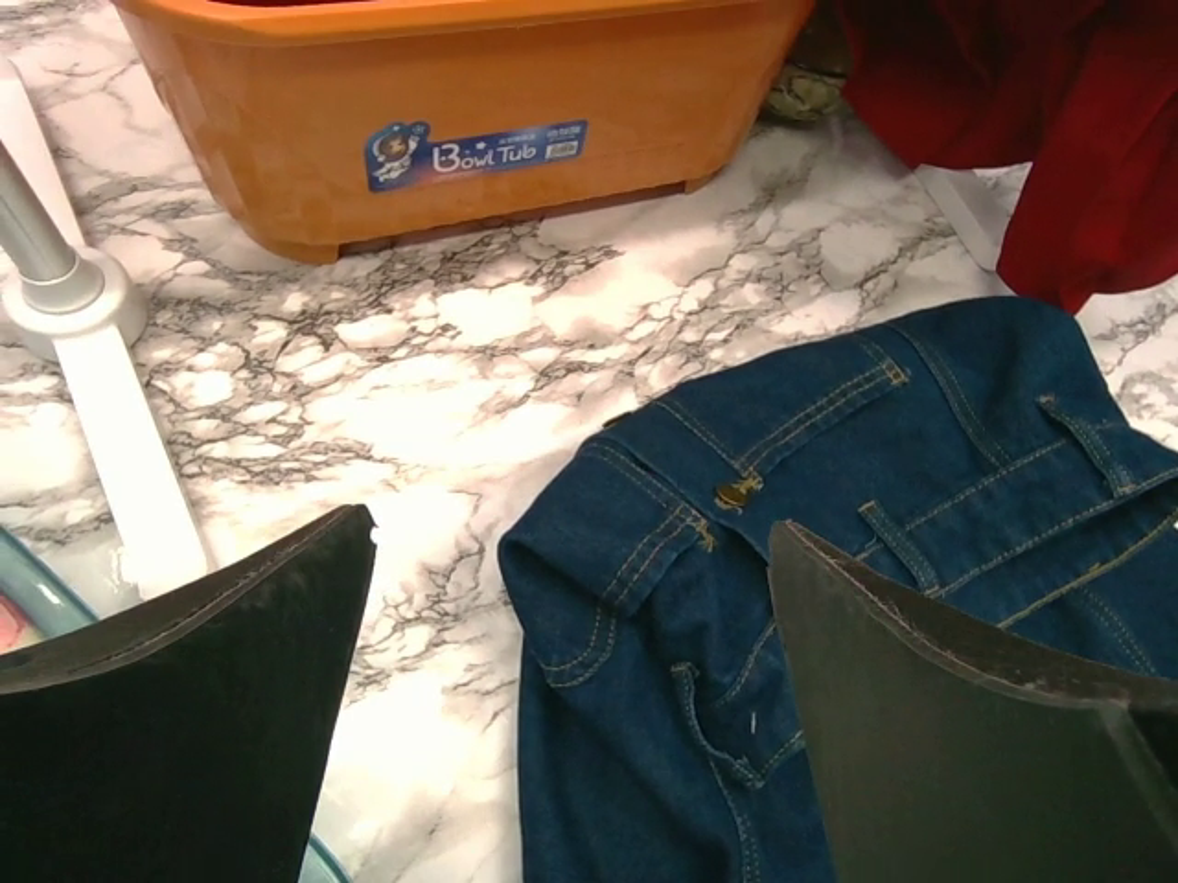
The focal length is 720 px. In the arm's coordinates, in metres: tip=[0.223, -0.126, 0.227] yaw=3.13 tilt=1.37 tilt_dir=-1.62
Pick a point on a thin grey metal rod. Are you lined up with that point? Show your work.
Thin grey metal rod: at (34, 243)
Going straight down, the gripper lands at: (508, 703)
Offset right in the image ≈ -0.228 m
Offset up in the image ≈ 0.184 m
Image right, in the arm's axes = (cos(yaw), sin(yaw)) = (cos(3.13), sin(3.13)) = (-1.000, 0.012)
Image up, in the arm's axes = (-sin(yaw), cos(yaw)) = (-0.012, -1.000)
Move = offset right × image right + offset up × image up = -0.228 × (-1.000, 0.012) + 0.184 × (-0.012, -1.000) = (0.226, -0.187) m
Goal = tip + move = (0.223, -0.126) + (0.226, -0.187) = (0.449, -0.313) m
Length of the move = √(0.226² + (-0.187)²) = 0.293 m
Lined up (within 0.02 m)? 0.293 ≥ 0.02, so no
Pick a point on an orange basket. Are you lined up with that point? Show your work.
Orange basket: at (365, 120)
Going straight down, the gripper lands at: (508, 703)
Offset right in the image ≈ -0.084 m
Offset up in the image ≈ 0.237 m
Image right, in the arm's axes = (cos(yaw), sin(yaw)) = (cos(3.13), sin(3.13)) = (-1.000, 0.012)
Image up, in the arm's axes = (-sin(yaw), cos(yaw)) = (-0.012, -1.000)
Move = offset right × image right + offset up × image up = -0.084 × (-1.000, 0.012) + 0.237 × (-0.012, -1.000) = (0.081, -0.238) m
Goal = tip + move = (0.223, -0.126) + (0.081, -0.238) = (0.304, -0.364) m
Length of the move = √(0.081² + (-0.238)²) = 0.251 m
Lined up (within 0.02 m)? 0.251 ≥ 0.02, so no
